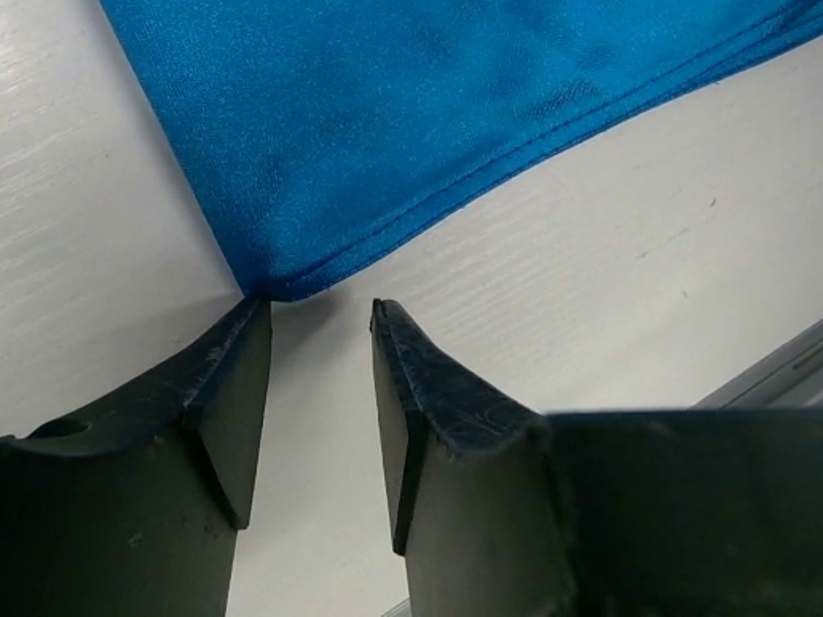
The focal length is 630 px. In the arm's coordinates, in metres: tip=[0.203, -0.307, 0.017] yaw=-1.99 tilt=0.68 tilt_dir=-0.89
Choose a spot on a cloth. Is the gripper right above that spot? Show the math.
Cloth: pixel (362, 34)
Spot straight below the gripper: (311, 301)
Gap right in the image ≈ 0.013 m
Gap up in the image ≈ 0.064 m
Image right, in the arm's axes = (cos(yaw), sin(yaw)) = (cos(-1.99), sin(-1.99)) = (-0.407, -0.913)
Image up, in the arm's axes = (-sin(yaw), cos(yaw)) = (0.913, -0.407)
Move = gap right * image right + gap up * image up = 0.013 * (-0.407, -0.913) + 0.064 * (0.913, -0.407) = (0.053, -0.038) m
Goal = tip + move = (0.203, -0.307) + (0.053, -0.038) = (0.256, -0.345) m
Length of the move = sqrt(0.053^2 + (-0.038)^2) = 0.065 m
Lined up (within 0.02 m)? 0.065 >= 0.02, so no
